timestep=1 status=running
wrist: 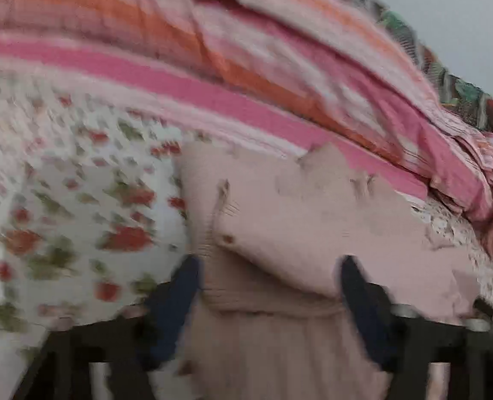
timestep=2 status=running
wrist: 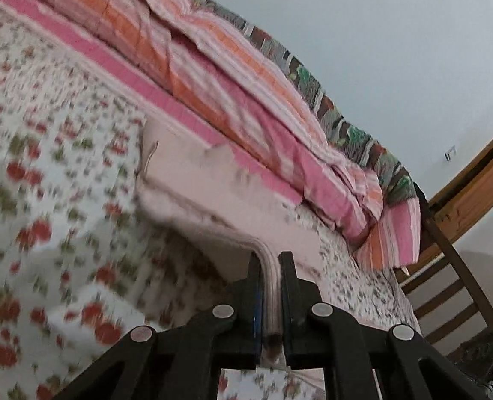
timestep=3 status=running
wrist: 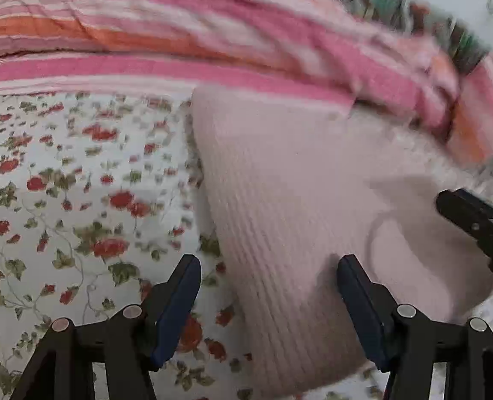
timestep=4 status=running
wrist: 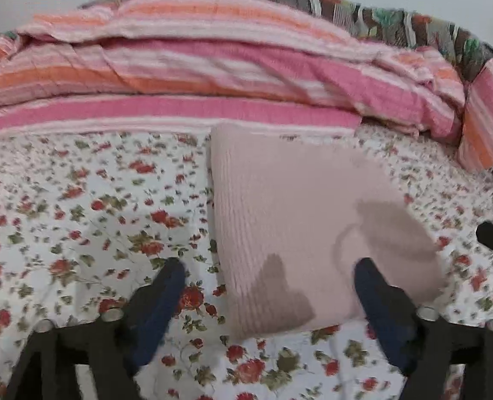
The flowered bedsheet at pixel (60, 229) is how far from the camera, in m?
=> The depth is 0.233 meters.
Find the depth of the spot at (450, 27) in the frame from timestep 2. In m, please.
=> The spot at (450, 27) in the frame from timestep 2 sits about 0.715 meters away.
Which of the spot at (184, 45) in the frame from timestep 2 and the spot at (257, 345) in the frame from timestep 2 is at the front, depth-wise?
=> Looks like the spot at (257, 345) in the frame from timestep 2.
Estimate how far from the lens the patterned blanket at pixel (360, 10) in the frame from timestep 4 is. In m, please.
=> Its depth is about 0.505 meters.
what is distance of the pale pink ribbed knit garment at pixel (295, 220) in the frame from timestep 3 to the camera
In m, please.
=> Looks like 0.140 meters.
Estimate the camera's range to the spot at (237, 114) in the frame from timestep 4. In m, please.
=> 0.451 meters, roughly.
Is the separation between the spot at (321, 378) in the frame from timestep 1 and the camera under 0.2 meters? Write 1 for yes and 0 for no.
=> 1
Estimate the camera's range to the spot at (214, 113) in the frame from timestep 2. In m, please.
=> That's 0.559 meters.
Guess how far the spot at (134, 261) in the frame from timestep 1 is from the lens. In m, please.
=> Around 0.145 meters.
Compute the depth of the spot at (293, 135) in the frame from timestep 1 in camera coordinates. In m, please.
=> I'd estimate 0.339 meters.
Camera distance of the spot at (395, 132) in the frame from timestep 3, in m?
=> Roughly 0.447 meters from the viewpoint.
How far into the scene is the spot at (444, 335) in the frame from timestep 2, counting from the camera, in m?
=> I'd say 0.622 meters.
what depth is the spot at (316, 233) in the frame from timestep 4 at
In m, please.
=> The depth is 0.217 meters.
